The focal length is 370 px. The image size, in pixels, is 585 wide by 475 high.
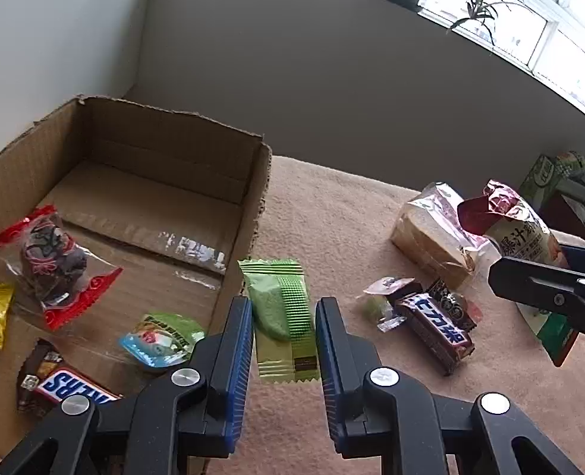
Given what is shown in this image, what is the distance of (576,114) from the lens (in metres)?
0.81

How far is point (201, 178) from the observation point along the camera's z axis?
287 millimetres

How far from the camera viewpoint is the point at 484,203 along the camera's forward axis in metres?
0.16

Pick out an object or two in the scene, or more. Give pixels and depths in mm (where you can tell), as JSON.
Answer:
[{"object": "cardboard box", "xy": [259, 187]}, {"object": "green wafer packet", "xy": [280, 315], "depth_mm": 121}]

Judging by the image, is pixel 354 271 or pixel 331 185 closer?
pixel 354 271

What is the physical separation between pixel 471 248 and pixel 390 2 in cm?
59.1

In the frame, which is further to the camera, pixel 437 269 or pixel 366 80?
pixel 366 80

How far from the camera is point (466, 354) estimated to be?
240 mm

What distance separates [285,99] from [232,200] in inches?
21.14

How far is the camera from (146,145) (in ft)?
0.90

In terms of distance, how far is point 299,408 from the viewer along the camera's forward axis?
189 millimetres

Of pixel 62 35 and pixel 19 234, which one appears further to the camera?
pixel 62 35

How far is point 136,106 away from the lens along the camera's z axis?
254mm

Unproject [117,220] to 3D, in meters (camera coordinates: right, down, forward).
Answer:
(-0.126, -0.011, 0.242)

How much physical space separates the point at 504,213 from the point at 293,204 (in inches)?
7.78

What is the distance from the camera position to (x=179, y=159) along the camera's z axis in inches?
11.03

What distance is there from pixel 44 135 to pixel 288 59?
595 millimetres

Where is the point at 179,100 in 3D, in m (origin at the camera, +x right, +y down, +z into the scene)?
(-0.248, -0.299, 0.737)
